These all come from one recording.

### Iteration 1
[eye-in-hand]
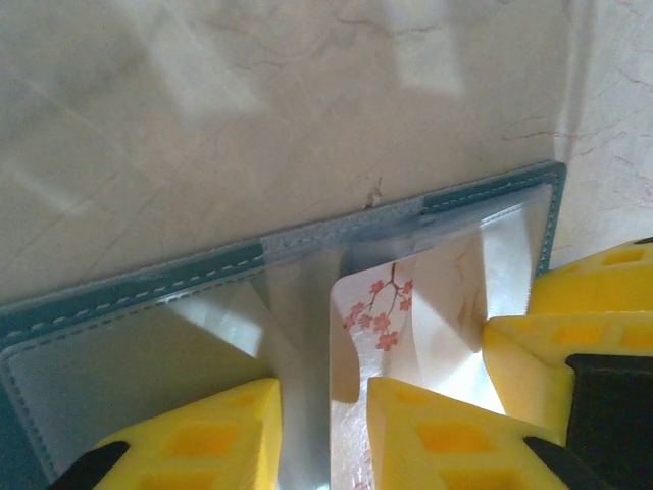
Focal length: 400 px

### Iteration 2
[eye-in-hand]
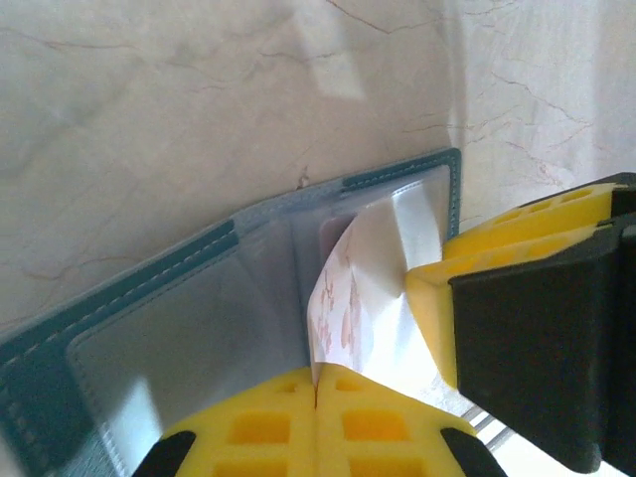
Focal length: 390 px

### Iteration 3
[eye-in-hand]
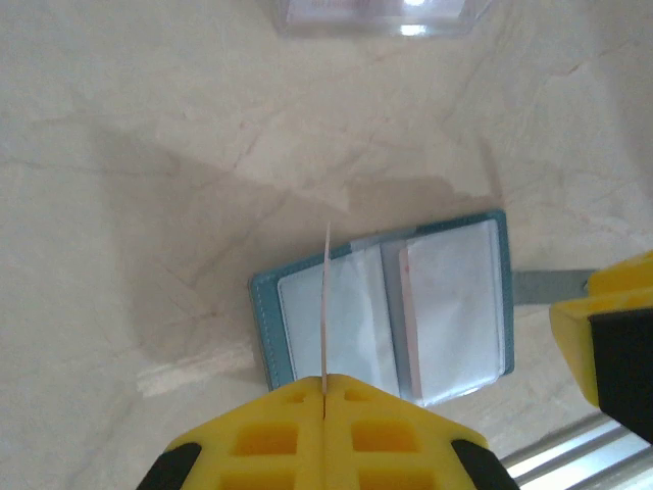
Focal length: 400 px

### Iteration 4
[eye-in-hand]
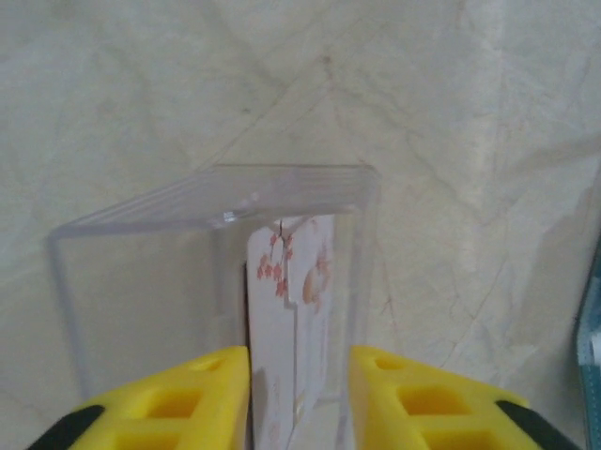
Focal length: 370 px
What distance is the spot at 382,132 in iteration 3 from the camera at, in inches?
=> Approximately 8.0 inches.
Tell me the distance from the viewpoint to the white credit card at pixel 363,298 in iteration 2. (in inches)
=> Depth: 5.4 inches.
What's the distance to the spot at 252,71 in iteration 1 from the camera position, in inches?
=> 2.6 inches from the camera.
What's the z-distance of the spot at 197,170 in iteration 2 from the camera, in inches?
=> Somewhere near 3.9 inches.
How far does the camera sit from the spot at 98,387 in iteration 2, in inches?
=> It's roughly 3.9 inches from the lens.
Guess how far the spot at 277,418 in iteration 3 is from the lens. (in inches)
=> Maybe 2.8 inches.
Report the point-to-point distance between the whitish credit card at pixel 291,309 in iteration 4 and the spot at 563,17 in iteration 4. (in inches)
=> That's roughly 5.2 inches.
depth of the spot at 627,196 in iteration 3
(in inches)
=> Roughly 10.3 inches.
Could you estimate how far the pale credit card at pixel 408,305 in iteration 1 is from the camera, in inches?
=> I'd estimate 3.9 inches.
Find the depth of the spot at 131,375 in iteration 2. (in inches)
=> That's 4.0 inches.
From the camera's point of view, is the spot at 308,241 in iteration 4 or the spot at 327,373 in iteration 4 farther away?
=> The spot at 327,373 in iteration 4, by depth.
